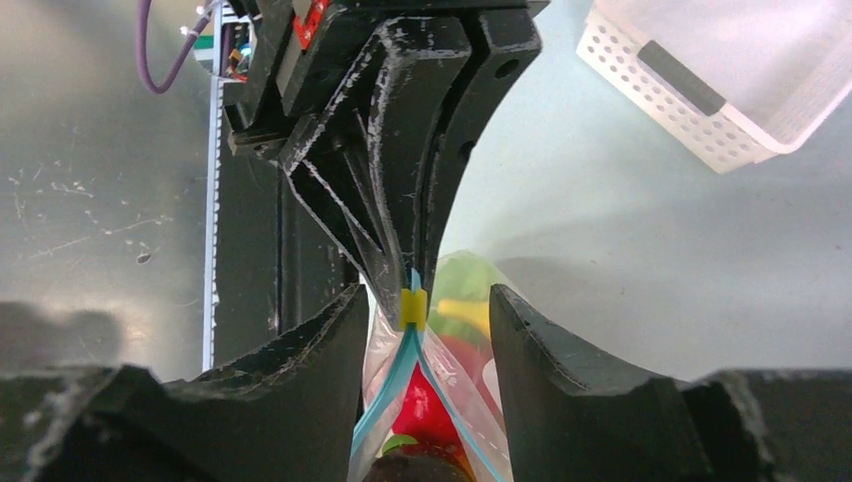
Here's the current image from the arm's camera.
- side offset from the fingertips to the white slotted basket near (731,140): 10.2 in right
- end effector to the white slotted basket axial: 8.6 in
